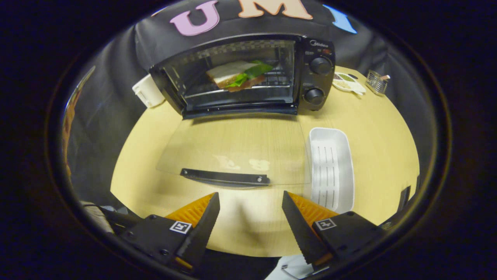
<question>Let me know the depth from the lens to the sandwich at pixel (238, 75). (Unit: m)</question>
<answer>0.195 meters.</answer>
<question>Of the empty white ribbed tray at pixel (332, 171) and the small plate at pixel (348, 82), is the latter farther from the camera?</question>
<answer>Yep.</answer>
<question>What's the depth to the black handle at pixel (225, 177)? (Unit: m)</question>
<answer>0.188 meters.</answer>
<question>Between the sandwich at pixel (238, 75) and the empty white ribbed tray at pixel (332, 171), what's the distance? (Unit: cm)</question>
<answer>24.8 centimeters.</answer>
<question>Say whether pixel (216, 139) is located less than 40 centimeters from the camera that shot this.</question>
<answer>Yep.</answer>
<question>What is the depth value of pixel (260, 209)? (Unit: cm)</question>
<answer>16.2 centimeters.</answer>
